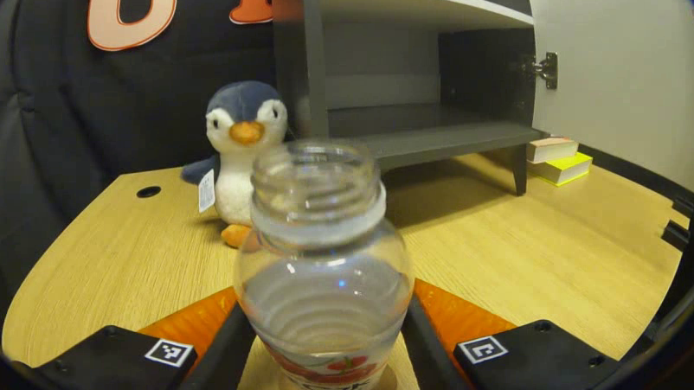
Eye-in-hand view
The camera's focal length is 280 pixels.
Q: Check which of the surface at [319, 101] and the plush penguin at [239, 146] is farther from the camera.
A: I'd go with the plush penguin at [239, 146].
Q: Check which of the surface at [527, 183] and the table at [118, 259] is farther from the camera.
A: I'd go with the surface at [527, 183].
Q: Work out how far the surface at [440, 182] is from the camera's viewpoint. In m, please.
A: It's roughly 0.481 m from the lens.
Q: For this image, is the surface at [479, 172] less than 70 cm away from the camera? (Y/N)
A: Y.
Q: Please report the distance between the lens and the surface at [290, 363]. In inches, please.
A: Approximately 4.0 in.
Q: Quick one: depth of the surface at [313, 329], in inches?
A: Looks like 3.4 in.
